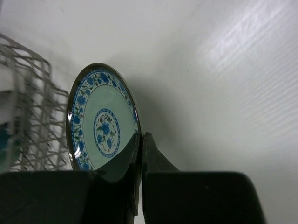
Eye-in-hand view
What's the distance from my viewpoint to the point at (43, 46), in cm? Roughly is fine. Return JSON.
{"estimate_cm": 35}
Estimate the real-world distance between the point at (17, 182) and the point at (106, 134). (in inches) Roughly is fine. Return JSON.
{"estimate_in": 6}
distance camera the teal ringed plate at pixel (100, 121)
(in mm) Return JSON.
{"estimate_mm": 200}
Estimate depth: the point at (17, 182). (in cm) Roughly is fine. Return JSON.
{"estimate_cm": 3}
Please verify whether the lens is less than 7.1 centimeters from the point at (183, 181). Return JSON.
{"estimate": true}
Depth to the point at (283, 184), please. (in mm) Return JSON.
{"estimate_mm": 151}
